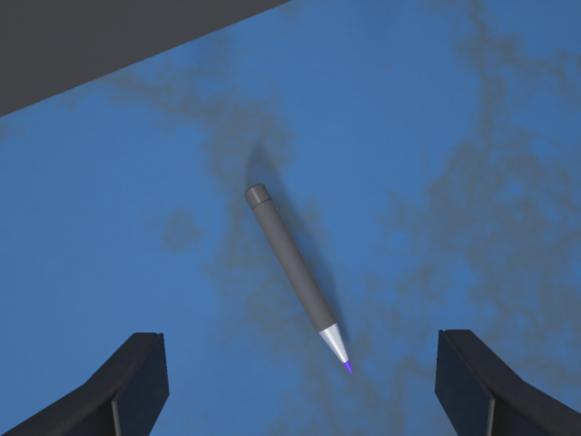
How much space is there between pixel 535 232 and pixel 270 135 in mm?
175

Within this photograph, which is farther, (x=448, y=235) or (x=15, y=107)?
(x=15, y=107)

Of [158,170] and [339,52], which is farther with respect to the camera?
[339,52]

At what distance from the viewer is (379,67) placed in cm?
24.4

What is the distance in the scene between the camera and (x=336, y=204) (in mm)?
218

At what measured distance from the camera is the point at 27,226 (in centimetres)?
19.2

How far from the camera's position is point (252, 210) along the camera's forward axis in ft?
0.660

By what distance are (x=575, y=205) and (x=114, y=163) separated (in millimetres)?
285

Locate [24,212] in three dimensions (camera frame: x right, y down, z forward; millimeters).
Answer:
(-139, -3, 193)

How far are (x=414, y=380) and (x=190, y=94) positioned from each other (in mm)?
207

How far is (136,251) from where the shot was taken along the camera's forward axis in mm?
196

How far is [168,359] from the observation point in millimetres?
186

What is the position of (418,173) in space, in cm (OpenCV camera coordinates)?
(8.0, -2.8, 23.0)

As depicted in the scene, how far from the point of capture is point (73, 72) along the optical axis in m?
1.044

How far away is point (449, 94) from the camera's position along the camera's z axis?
0.810 ft

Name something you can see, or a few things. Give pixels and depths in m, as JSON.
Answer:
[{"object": "marker", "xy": [296, 270], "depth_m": 0.192}]

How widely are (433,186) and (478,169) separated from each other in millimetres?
35

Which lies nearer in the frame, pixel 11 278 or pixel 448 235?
pixel 11 278
